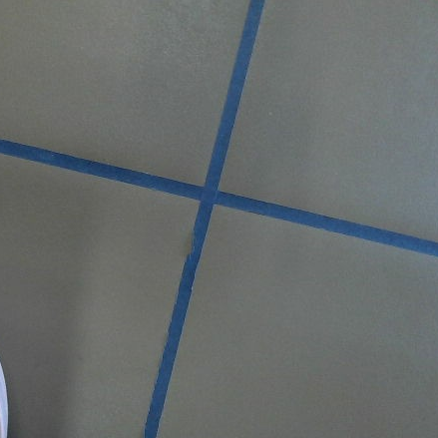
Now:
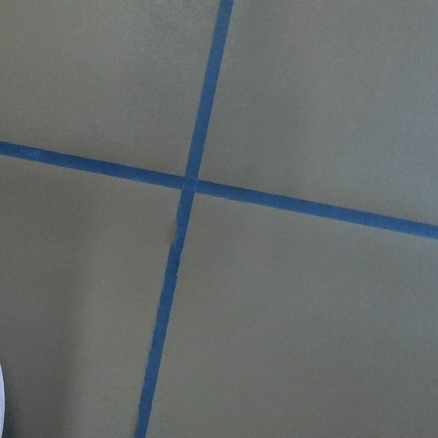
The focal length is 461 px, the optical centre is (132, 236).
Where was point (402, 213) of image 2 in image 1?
[429, 234]
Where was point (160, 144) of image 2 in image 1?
[179, 151]
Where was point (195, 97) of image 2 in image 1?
[218, 104]
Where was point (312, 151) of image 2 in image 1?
[339, 165]
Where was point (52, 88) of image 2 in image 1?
[68, 88]
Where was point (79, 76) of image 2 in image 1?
[97, 76]
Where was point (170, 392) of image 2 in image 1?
[178, 411]
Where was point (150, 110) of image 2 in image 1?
[170, 115]
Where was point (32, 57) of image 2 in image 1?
[49, 54]
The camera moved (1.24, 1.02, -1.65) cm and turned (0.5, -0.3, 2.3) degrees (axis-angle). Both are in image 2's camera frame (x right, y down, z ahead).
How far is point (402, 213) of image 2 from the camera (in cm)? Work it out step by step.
In image 1: (429, 234)
Lens distortion: small
Corrected for the turn = (429, 234) rotated by (-0.5, 0.3, -2.3) degrees = (432, 226)
Disparity in x = 432 - 402 = 30 px
Pixels from centre = 432 - 132 = 300 px
Depth = (focal length * move right - pixels from centre * move ahead) / disparity = (461 * 1.24 - 300 * (-1.65)) / 30 = (571.64 - (-495)) / 30 = 1066.64 / 30 = 35.6 cm
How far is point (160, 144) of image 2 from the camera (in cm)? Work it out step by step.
In image 1: (179, 151)
Lens distortion: small
Corrected for the turn = (179, 151) rotated by (-0.5, 0.3, -2.3) degrees = (178, 153)
Disparity in x = 178 - 160 = 18 px
Pixels from centre = 178 - 132 = 46 px
Depth = (focal length * move right - pixels from centre * move ahead) / disparity = (461 * 1.24 - 46 * (-1.65)) / 18 = (571.64 - (-75.9)) / 18 = 647.54 / 18 = 36.0 cm
